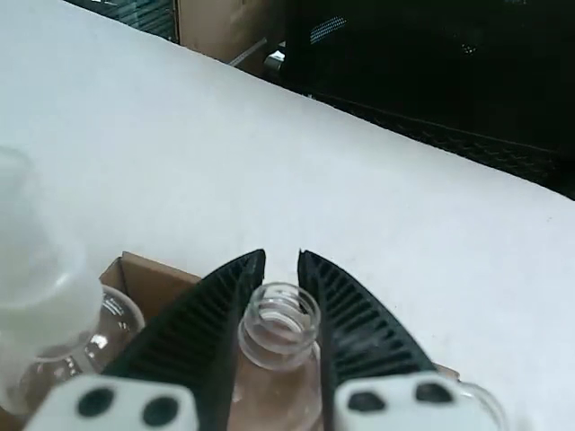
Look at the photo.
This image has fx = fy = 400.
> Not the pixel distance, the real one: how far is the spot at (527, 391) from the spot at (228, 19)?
1.161 metres
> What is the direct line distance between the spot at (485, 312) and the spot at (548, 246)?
0.109 metres
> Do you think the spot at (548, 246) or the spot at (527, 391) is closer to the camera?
the spot at (527, 391)
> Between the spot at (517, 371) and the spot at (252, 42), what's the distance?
1.256 metres
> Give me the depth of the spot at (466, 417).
0.072 metres
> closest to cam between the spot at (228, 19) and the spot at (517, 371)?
the spot at (517, 371)
